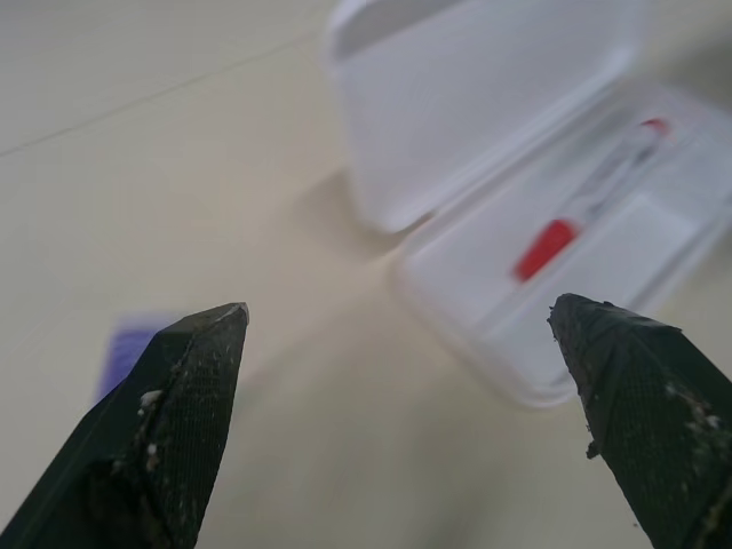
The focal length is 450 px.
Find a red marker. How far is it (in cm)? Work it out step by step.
Location: (609, 183)
Edges: (580, 189), (603, 211)
Apparent size = sqrt((603 - 580)^2 + (211 - 189)^2) = 32 px
Actual size ≈ 1.6 cm
Distance from the camera = focal length * actual size / apparent size = 450 * 1.6 / 32 = 22.5 cm
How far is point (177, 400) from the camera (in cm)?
6.5
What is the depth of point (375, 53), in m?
0.160
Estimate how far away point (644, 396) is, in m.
0.070
